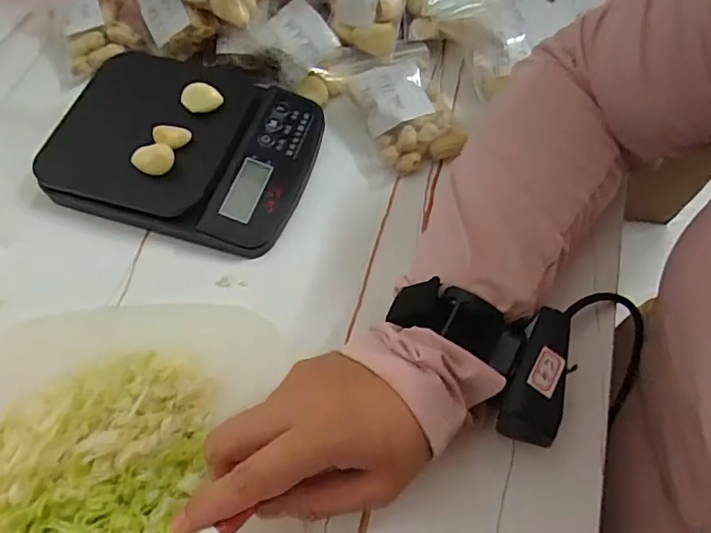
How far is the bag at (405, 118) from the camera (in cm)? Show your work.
Endpoints: (372, 65), (417, 169)
Real size ≈ 8.4 cm
Size in pixels = √((417 - 372)² + (169 - 65)²) = 113 px
Focal length ≈ 520 px
Depth = focal length × real size / size in pixels = 520 × 8.4 / 113 = 38.7 cm
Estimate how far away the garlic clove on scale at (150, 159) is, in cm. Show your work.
Endpoints: (130, 159), (174, 159)
Real size ≈ 2.9 cm
Size in pixels = 174 - 130 = 44 px
Depth = focal length × real size / size in pixels = 520 × 2.9 / 44 = 34.3 cm
